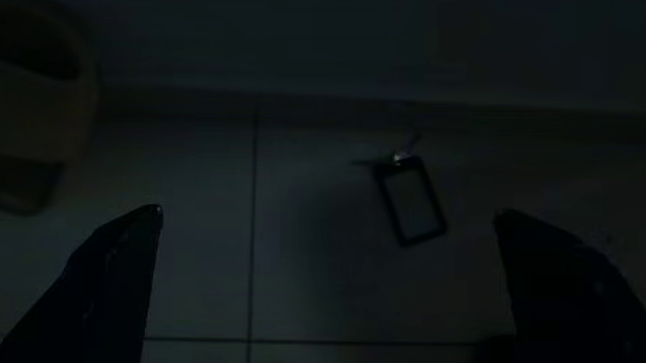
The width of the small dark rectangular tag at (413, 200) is 0.066 m.
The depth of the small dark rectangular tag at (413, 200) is 0.716 m.
